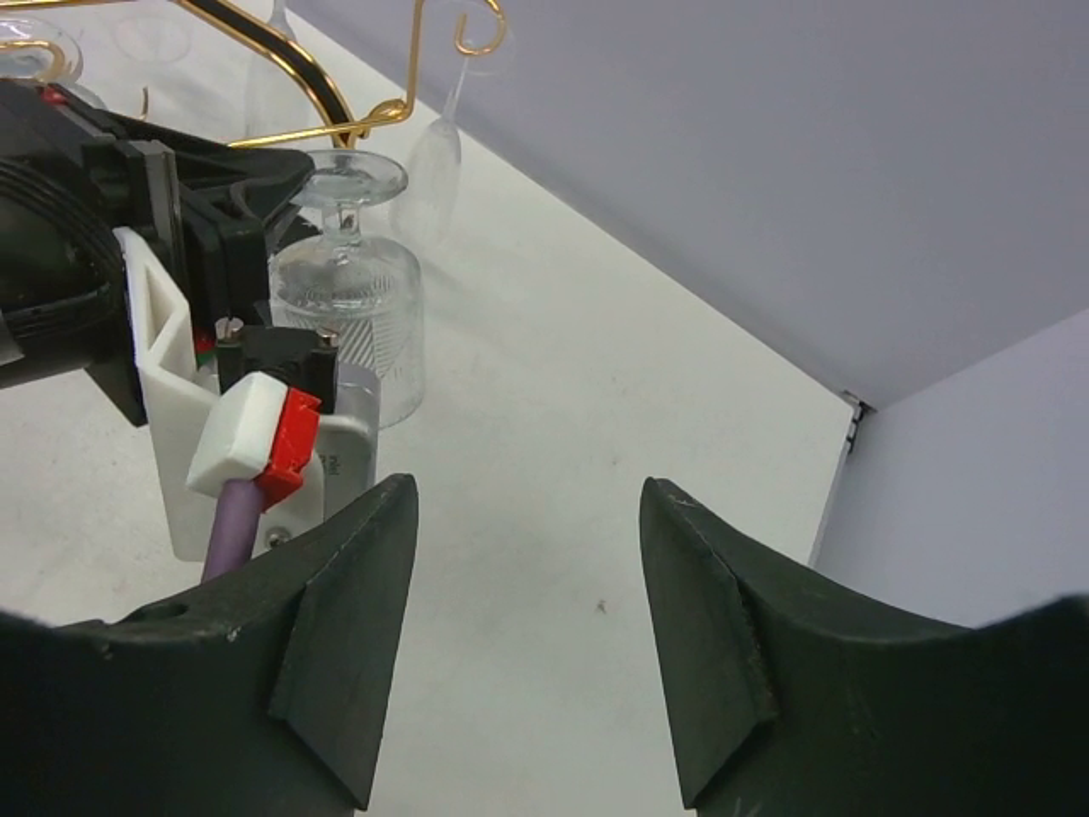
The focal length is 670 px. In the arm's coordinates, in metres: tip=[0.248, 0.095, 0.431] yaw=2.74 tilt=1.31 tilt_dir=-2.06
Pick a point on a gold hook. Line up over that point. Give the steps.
Gold hook: pixel (463, 46)
Spot straight below the gripper: (360, 647)
Gap right in the picture ≈ 0.002 m
Gap up in the picture ≈ 0.348 m
Picture right, in the arm's axes = (cos(yaw), sin(yaw)) = (cos(2.74), sin(2.74)) = (-0.920, 0.391)
Picture up, in the arm's axes = (-sin(yaw), cos(yaw)) = (-0.391, -0.920)
Move = gap right × picture right + gap up × picture up = 0.002 × (-0.920, 0.391) + 0.348 × (-0.391, -0.920) = (-0.138, -0.319) m
New position = tip + move = (0.248, 0.095) + (-0.138, -0.319) = (0.110, -0.224) m
Distance to move = √((-0.138)² + (-0.319)²) = 0.348 m
Lined up already (within 0.02 m)? 0.348 ≥ 0.02, so no
